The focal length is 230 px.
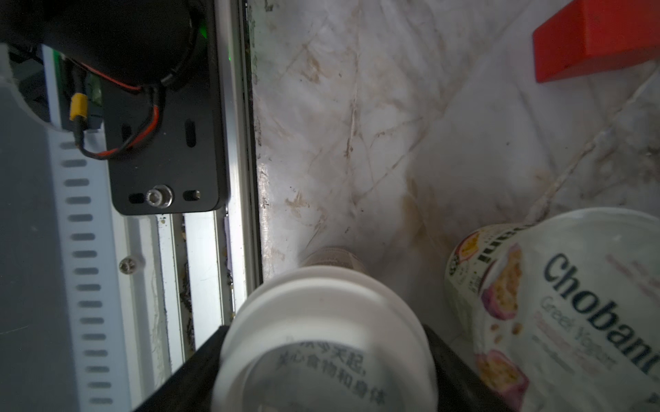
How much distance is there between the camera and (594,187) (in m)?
0.142

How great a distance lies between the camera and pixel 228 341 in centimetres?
7.4

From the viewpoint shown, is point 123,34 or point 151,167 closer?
point 123,34

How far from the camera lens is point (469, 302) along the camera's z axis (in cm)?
10.8

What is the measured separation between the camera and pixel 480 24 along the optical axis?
138mm

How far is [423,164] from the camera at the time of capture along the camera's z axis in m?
0.145

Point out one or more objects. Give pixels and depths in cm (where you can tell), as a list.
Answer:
- Chobani cup (571, 313): 9.4 cm
- white-lidded yogurt cup (321, 310)
- metal rail (237, 106): 14.8 cm
- red block (600, 39)

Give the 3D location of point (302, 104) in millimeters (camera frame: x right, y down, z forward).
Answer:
(-14, -60, 146)

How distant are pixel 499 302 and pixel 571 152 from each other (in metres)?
0.115

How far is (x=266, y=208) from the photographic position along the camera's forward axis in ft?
0.499

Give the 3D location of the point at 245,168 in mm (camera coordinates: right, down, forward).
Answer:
(-51, -22, 151)

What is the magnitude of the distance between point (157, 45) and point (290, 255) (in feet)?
0.423

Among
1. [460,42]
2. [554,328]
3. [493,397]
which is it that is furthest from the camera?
[460,42]

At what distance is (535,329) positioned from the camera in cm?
9.6

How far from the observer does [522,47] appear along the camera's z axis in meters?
0.138

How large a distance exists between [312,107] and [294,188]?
0.162 ft

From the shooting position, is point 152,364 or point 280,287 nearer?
point 280,287
